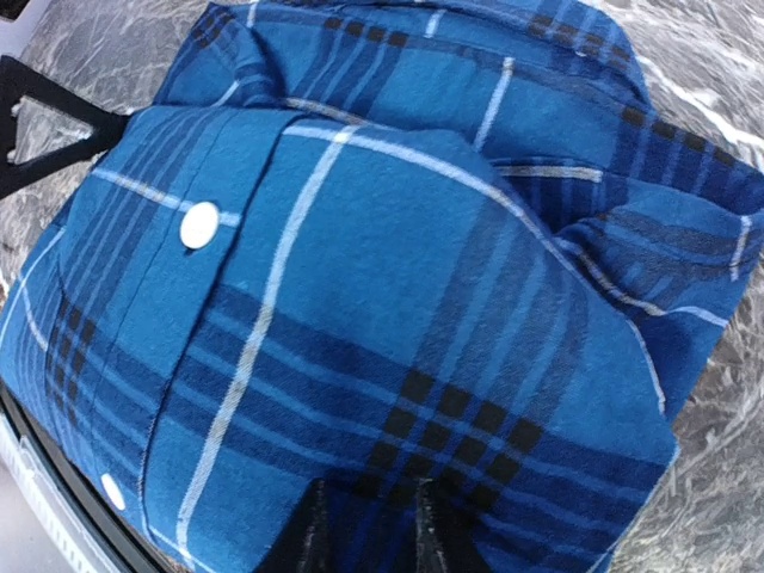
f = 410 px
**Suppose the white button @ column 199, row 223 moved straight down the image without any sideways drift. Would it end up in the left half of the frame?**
yes

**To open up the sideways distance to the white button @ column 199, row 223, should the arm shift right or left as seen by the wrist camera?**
right

